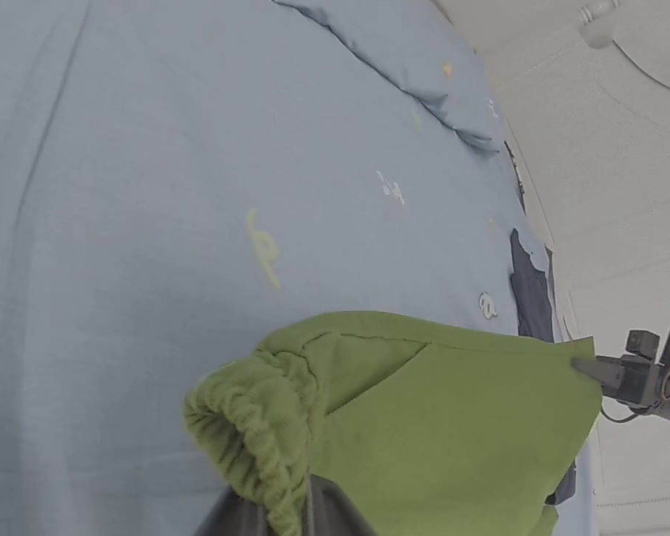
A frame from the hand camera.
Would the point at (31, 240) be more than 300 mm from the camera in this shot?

No

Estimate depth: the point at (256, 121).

268 mm

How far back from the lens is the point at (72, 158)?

154 mm

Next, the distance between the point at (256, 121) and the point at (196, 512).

253 mm

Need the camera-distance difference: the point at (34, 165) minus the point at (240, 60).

-140 mm

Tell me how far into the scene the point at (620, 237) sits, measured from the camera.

841 mm

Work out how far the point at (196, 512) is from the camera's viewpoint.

145 mm

